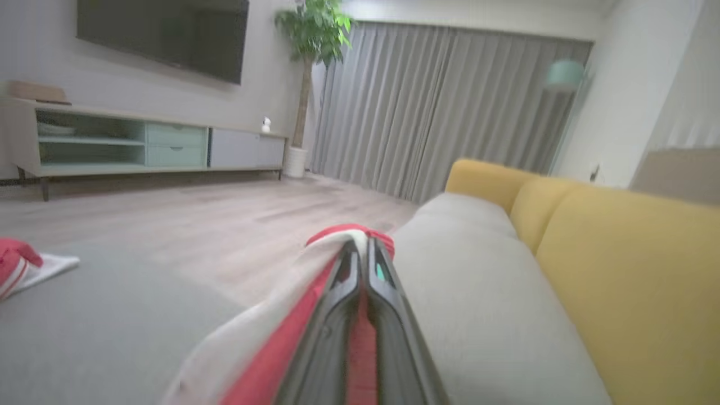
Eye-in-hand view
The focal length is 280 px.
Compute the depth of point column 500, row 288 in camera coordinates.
About 0.68m.
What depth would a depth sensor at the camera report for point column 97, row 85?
Maybe 1.66m.
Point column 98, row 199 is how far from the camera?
Close to 1.56m.
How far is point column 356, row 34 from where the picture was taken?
About 3.51m.
